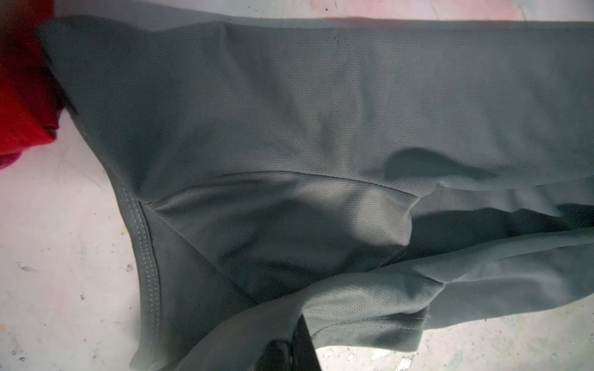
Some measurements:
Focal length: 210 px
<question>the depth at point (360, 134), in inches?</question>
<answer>5.6 inches.</answer>
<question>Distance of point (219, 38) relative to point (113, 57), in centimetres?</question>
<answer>5.5 centimetres.</answer>
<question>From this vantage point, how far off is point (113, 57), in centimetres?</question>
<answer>10.7 centimetres.</answer>
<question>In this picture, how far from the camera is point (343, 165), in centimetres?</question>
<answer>14.4 centimetres.</answer>
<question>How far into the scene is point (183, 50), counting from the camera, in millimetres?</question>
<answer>115 millimetres.</answer>
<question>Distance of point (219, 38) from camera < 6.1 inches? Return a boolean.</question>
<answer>True</answer>
